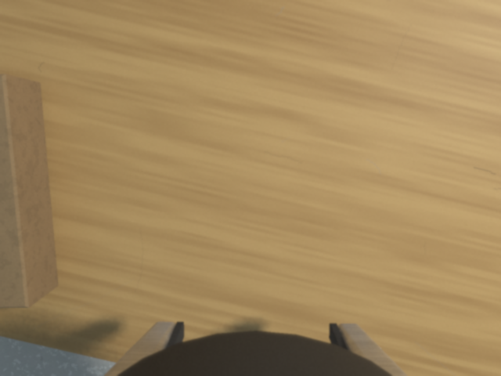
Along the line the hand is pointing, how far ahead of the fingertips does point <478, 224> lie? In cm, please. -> 3.5
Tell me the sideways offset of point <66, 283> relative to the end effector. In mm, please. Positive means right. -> -78
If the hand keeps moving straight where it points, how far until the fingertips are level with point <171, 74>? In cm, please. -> 3.6
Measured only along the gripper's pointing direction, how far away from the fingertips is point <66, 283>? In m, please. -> 0.036
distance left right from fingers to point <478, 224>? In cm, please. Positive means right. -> 8.7
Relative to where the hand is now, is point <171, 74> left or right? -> left
